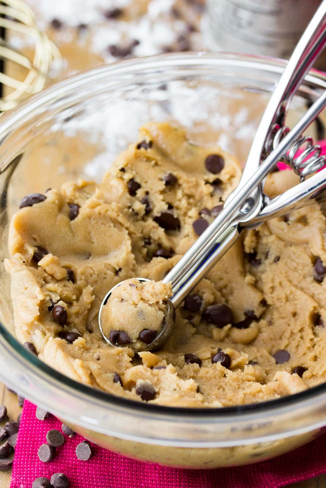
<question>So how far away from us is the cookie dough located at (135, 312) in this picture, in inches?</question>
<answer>Its depth is about 12.5 in.</answer>
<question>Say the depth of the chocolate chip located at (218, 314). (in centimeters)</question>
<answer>33.9 cm, roughly.</answer>
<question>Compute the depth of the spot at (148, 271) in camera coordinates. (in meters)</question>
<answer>About 0.342 m.</answer>
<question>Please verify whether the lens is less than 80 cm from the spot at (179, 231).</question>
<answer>Yes</answer>
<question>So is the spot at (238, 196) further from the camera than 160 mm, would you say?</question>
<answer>Yes</answer>
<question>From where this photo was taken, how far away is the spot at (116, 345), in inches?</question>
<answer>I'd estimate 12.6 in.</answer>
